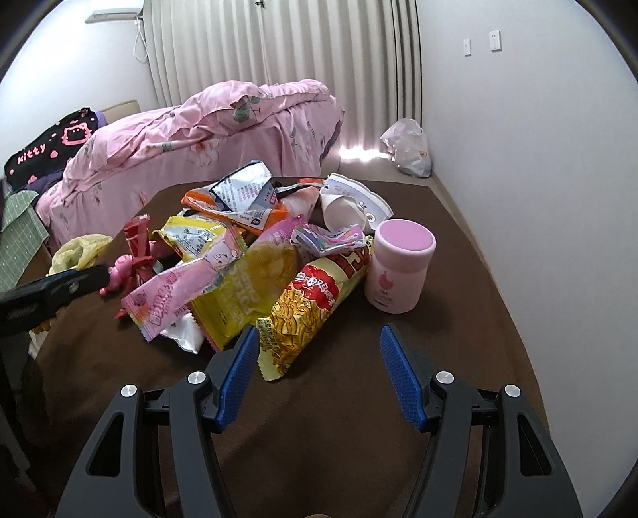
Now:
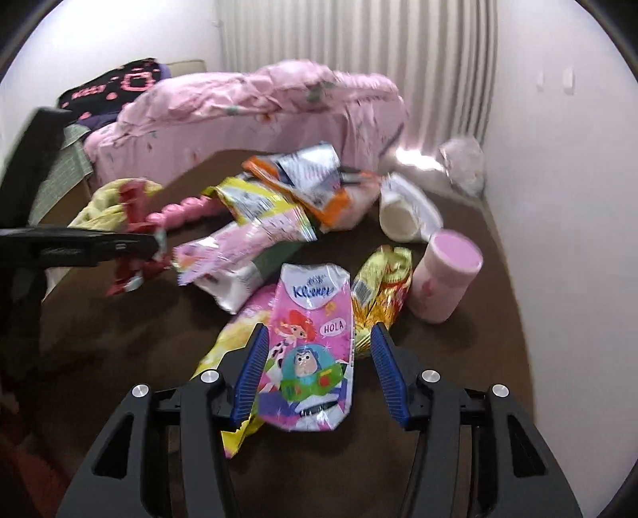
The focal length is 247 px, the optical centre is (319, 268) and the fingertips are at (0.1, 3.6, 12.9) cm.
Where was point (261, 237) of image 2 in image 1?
[205, 270]
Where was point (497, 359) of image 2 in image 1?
[477, 340]
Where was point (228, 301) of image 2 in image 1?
[188, 342]
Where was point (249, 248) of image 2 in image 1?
[196, 284]
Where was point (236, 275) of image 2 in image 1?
[190, 315]
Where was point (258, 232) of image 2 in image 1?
[201, 266]
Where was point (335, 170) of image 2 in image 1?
[269, 185]
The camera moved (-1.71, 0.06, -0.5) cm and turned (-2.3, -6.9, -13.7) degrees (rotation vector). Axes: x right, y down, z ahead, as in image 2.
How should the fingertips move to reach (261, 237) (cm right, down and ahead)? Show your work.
In image 1: (205, 270)
Lens distortion: too large to triangulate
Estimated depth ≈ 18.4 cm
Right of the camera ≈ -4.5 cm
Down from the camera ≈ -2.3 cm
Offset = (right, down, depth) - fingertips = (-4.5, -2.3, 18.4) - (0.1, 3.6, 12.9) = (-4.6, -5.9, 5.5) cm
Would closing now pinch that exact spot? no
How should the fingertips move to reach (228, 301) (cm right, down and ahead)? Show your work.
In image 1: (188, 342)
Lens distortion: too large to triangulate
Estimated depth ≈ 17.0 cm
Right of the camera ≈ -6.7 cm
Down from the camera ≈ 2.4 cm
Offset = (right, down, depth) - fingertips = (-6.7, 2.4, 17.0) - (0.1, 3.6, 12.9) = (-6.8, -1.2, 4.1) cm
Would closing now pinch that exact spot? no
